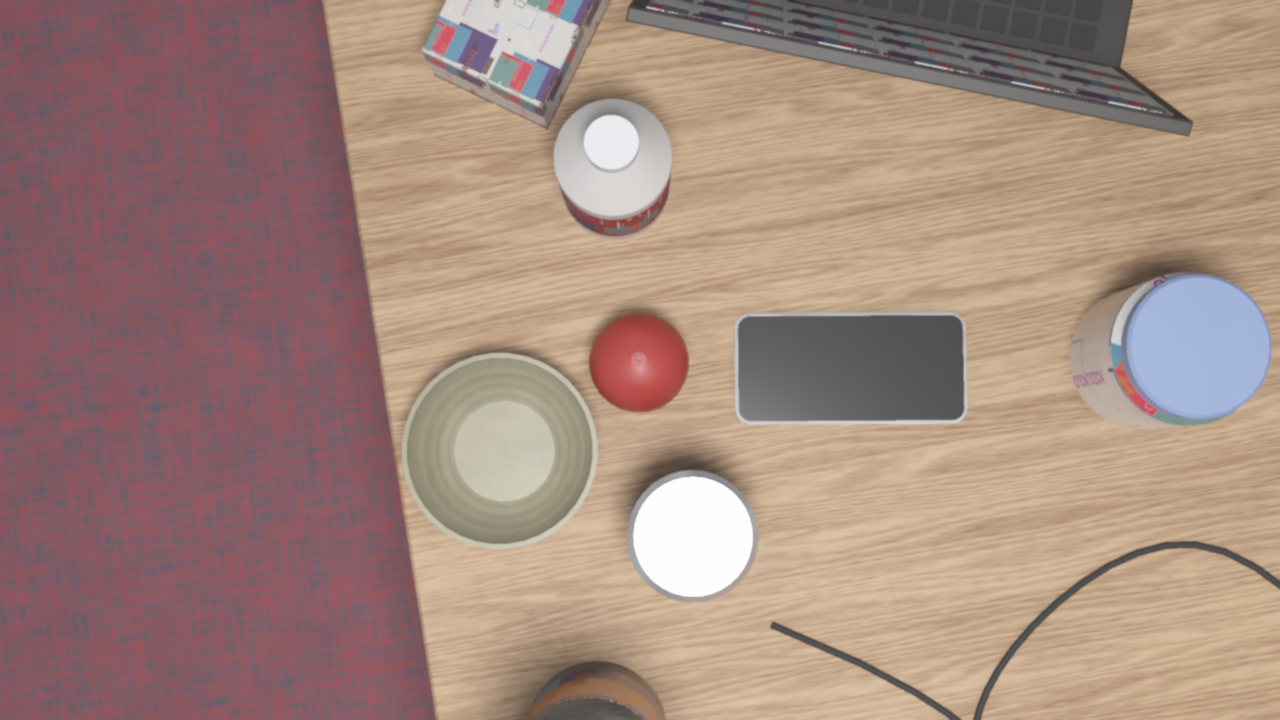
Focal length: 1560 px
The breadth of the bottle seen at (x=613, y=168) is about 7cm.
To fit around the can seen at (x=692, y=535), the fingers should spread 7cm.
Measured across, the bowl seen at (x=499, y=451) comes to 12cm.
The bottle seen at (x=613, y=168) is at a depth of 86cm.
